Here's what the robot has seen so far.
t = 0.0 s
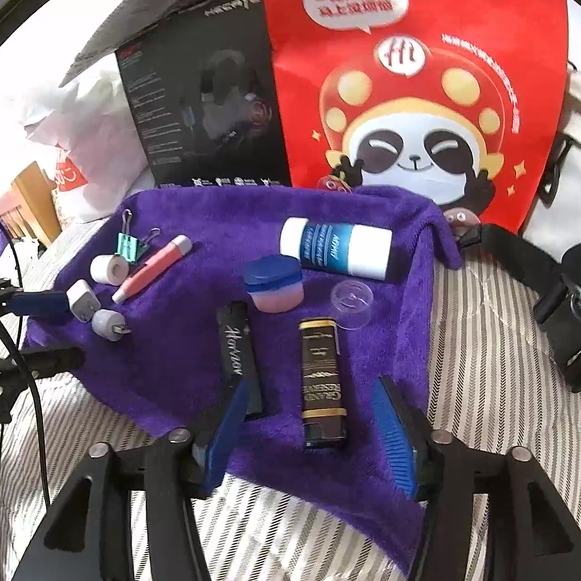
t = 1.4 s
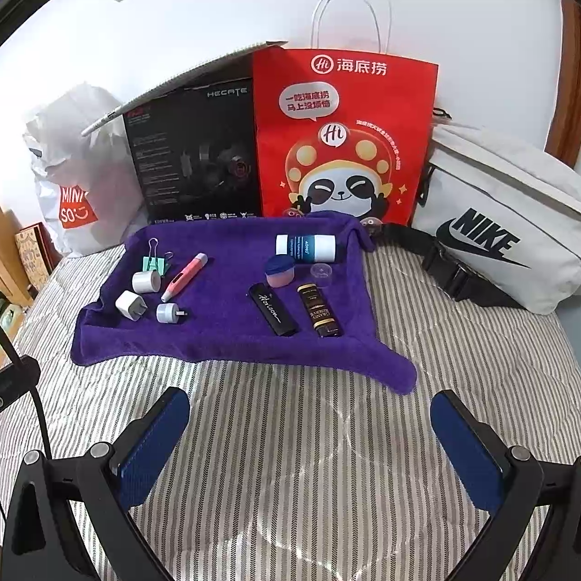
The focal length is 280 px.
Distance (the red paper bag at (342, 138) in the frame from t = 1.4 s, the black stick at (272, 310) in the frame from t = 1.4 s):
23.6cm
